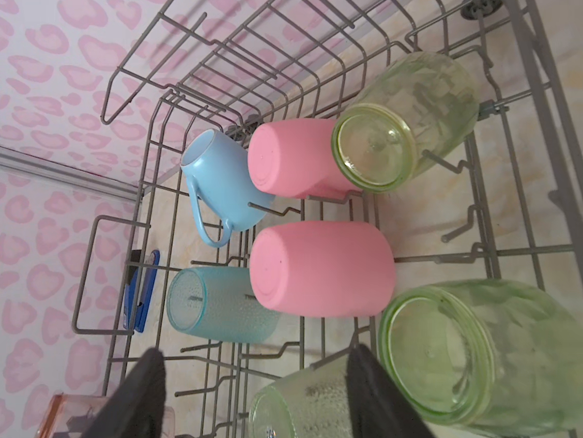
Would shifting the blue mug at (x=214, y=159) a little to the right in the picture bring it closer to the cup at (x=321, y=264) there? yes
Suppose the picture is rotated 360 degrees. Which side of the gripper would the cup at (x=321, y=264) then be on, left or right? right
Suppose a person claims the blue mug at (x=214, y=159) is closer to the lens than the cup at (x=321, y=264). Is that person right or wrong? wrong
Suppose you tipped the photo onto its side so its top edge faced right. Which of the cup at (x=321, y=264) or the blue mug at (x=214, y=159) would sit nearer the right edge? the blue mug
